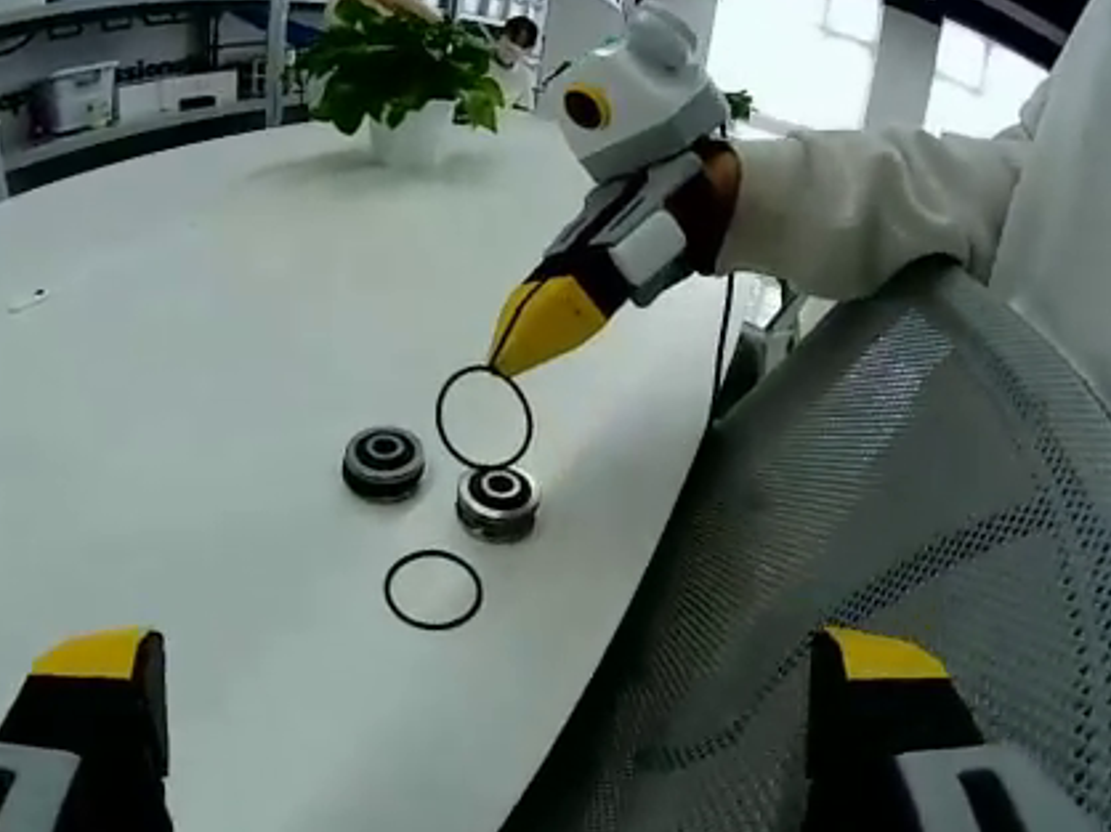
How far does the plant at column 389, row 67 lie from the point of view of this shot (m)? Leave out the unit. 0.777
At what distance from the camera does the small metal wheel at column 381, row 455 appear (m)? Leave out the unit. 0.284
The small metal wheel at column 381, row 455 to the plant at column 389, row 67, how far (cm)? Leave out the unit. 74.1
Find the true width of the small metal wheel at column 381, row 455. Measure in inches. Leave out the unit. 1.6
